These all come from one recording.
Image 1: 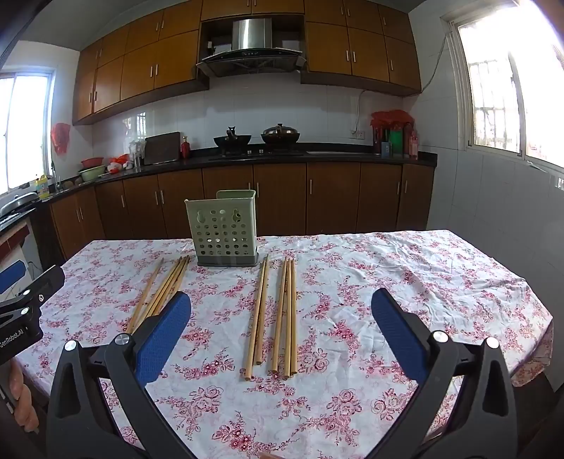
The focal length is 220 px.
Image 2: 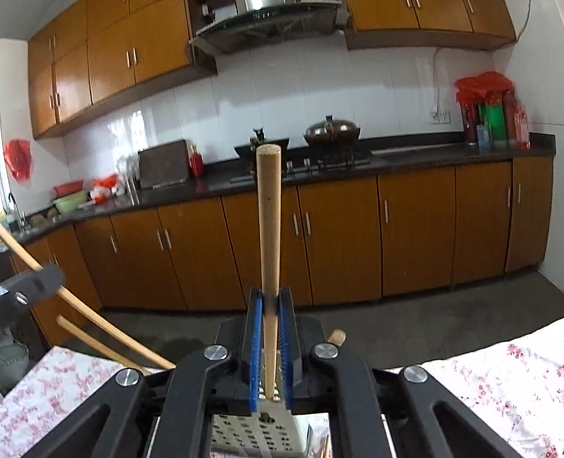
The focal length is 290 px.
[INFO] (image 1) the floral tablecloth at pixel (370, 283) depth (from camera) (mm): 371
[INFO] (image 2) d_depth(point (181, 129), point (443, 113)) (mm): 275
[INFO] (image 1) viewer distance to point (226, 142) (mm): 1561
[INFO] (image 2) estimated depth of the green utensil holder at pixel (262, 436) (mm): 239
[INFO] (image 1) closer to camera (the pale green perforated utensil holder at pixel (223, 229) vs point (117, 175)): pale green perforated utensil holder at pixel (223, 229)
